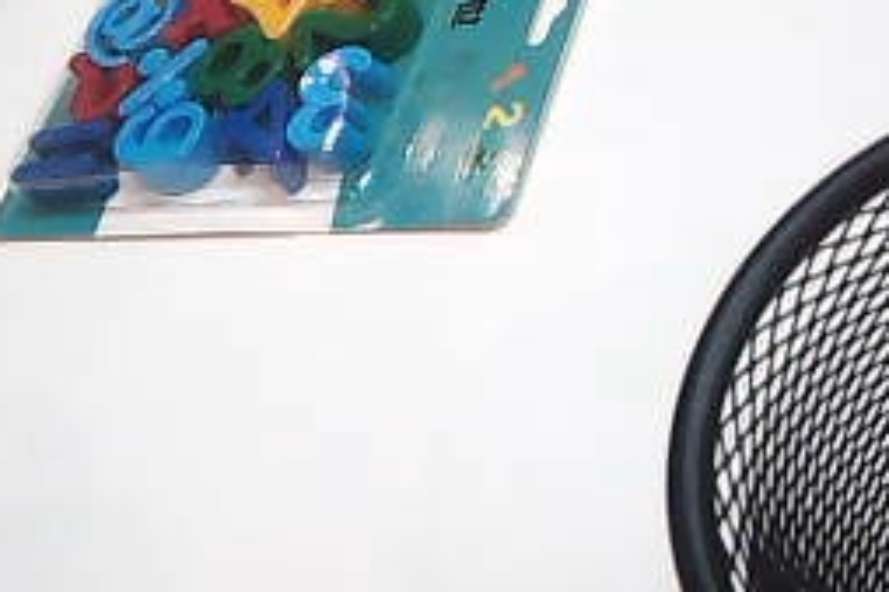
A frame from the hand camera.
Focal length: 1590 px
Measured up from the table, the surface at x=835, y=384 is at 0.078 meters.
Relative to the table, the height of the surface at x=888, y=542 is 0.049 meters.
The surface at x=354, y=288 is 0.000 meters above the table.
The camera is 0.245 meters above the table.
